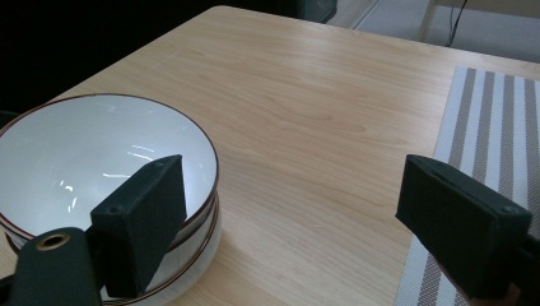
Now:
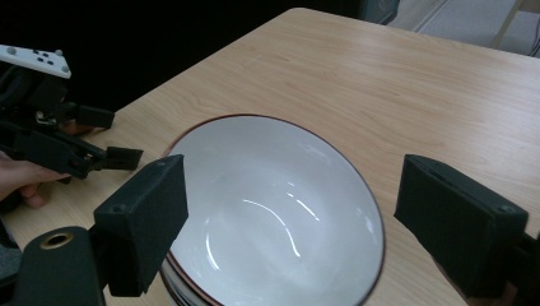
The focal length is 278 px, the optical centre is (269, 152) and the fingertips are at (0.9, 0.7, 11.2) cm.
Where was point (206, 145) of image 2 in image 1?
[61, 124]
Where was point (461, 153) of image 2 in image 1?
[345, 124]
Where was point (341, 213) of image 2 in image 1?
[191, 171]
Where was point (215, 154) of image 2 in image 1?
[72, 133]
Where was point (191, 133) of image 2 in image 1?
[38, 111]
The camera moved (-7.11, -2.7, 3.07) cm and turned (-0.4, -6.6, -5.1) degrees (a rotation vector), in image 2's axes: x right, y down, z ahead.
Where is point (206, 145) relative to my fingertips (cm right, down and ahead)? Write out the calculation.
Same point in image 1: (61, 124)
Lens distortion: small
With the camera's turn undone = (61, 124) rotated by (0.4, 6.6, 5.1) degrees = (110, 108)
Shift in x = 110 − 206 = -96 px
Pixels from centre = 110 − 269 = -159 px
Depth = (focal length × move right − pixels from centre × move ahead) ÷ shift = (278 × (-7.11) − (-159) × 3.07) ÷ (-96) = (-1976.58 − (-488.13)) ÷ (-96) = -1488.45 ÷ (-96) = 15.5 cm
Right of the camera = (x − centre x) × depth ÷ focal length = (206 − 269) × 15.5 ÷ 278 = -3.5 cm
Down from the camera = (y − centre y) × depth ÷ focal length = (145 − 152) × 15.5 ÷ 278 = -0.4 cm
Offset = (right, down, depth) − fingertips = (-3.5, -0.4, 15.5) − (0.9, 0.7, 11.2) = (-4.4, -1.1, 4.3) cm
Between the fingers? no
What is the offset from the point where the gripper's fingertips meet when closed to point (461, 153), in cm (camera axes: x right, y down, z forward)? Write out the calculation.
Same point in image 1: (345, 124)
Lens distortion: small
With the camera's turn undone = (345, 124) rotated by (0.4, 6.6, 5.1) degrees = (383, 129)
Shift in x = 383 − 461 = -78 px
Pixels from centre = 383 − 269 = 114 px
Depth = (focal length × move right − pixels from centre × move ahead) ÷ shift = (278 × (-7.11) − 114 × 3.07) ÷ (-78) = (-1976.58 − 349.98) ÷ (-78) = -2326.56 ÷ (-78) = 29.8 cm
Right of the camera ≈ 20.8 cm
Down from the camera ≈ 0.1 cm
Offset = (right, down, depth) − fingertips = (20.8, 0.1, 29.8) − (0.9, 0.7, 11.2) = (19.9, -0.6, 18.6) cm
Between the fingers? no
